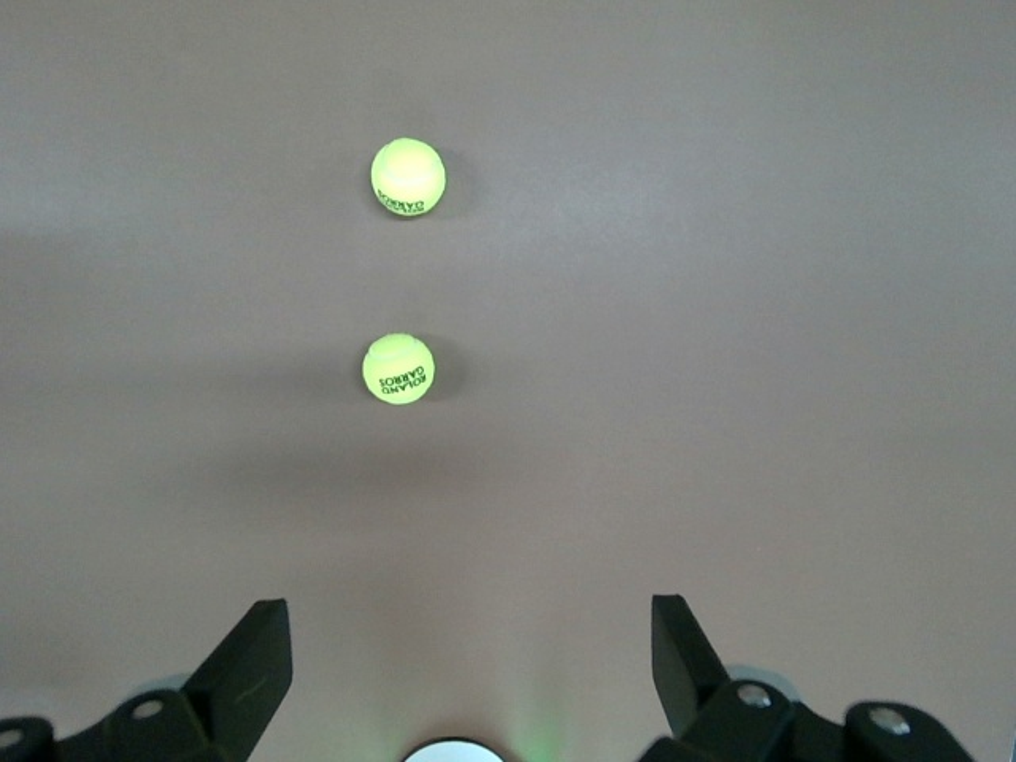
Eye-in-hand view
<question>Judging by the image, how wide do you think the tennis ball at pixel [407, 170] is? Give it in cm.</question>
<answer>Roughly 6 cm.</answer>
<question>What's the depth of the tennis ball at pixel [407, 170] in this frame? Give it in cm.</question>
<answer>Roughly 54 cm.</answer>
